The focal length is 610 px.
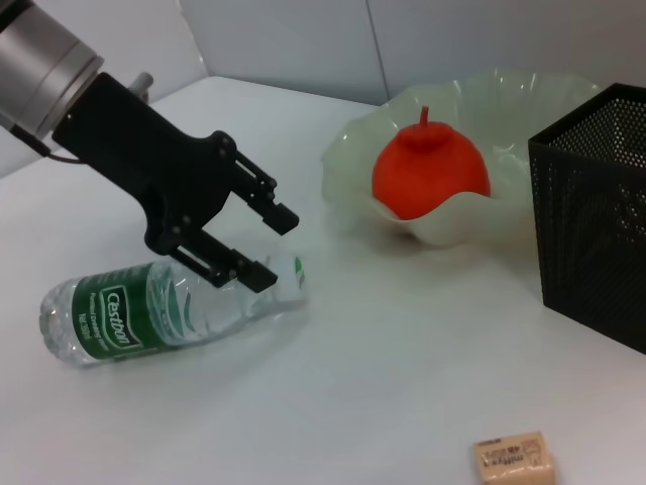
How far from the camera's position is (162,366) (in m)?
0.42

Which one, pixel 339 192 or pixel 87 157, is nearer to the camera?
pixel 87 157

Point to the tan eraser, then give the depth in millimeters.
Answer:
[514,458], 277 millimeters

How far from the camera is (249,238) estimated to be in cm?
52.8

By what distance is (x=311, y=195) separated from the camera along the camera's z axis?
56.2 cm

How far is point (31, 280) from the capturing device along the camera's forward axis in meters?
0.57

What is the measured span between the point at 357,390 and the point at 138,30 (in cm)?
73.8

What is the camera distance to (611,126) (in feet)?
1.10

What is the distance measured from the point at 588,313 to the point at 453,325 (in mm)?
77

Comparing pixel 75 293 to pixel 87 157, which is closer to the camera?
pixel 87 157

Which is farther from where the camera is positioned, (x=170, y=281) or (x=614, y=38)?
(x=614, y=38)

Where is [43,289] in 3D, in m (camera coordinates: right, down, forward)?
(-0.256, 0.040, 0.553)

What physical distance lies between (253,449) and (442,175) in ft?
0.72

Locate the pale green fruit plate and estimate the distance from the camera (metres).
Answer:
[505,85], 0.511 metres

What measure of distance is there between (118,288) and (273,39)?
508 mm

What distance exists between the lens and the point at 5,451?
1.290 feet

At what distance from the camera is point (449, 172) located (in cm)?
42.5

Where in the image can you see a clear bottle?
(132, 314)

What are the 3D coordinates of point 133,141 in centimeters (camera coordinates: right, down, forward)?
(-10.2, -5.3, 31.9)

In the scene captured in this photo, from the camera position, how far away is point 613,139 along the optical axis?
339mm

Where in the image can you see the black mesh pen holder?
(596, 212)
